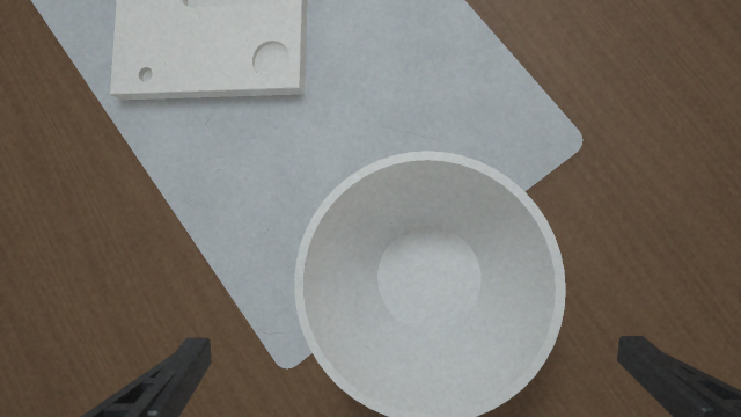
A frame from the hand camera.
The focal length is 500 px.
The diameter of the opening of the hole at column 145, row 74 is 1.1 cm.
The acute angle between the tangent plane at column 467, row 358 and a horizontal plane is 66°.
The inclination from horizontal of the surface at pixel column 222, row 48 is 0°.
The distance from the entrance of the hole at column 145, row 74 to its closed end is 0.6 cm.
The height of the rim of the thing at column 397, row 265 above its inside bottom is 7.3 cm.
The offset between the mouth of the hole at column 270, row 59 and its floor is 0.5 cm.
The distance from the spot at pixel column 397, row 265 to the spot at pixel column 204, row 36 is 21.1 cm.
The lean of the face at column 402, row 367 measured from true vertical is 23°.
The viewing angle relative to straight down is 10°.
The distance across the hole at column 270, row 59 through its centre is 2.7 cm.
